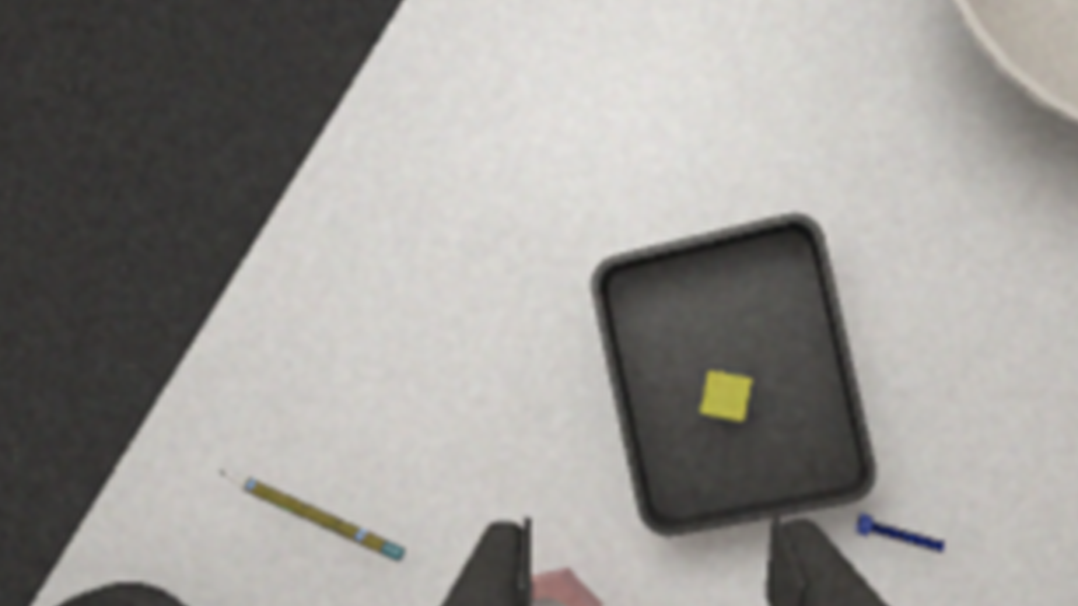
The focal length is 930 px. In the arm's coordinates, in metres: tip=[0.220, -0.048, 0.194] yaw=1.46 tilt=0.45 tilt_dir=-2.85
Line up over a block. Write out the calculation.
Block: pixel (726, 394)
Spot straight below the gripper: (703, 451)
Offset right in the picture ≈ 0.010 m
Offset up in the picture ≈ 0.024 m
Picture right, in the arm's axes = (cos(yaw), sin(yaw)) = (cos(1.46), sin(1.46)) = (0.111, 0.994)
Picture up, in the arm's axes = (-sin(yaw), cos(yaw)) = (-0.994, 0.111)
Move = offset right × picture right + offset up × picture up = 0.010 × (0.111, 0.994) + 0.024 × (-0.994, 0.111) = (-0.023, 0.013) m
Target = tip + move = (0.220, -0.048) + (-0.023, 0.013) = (0.197, -0.035) m
Distance to move = √((-0.023)² + 0.013²) = 0.026 m
Lined up to begin with (within 0.02 m)? 0.026 ≥ 0.02, so no
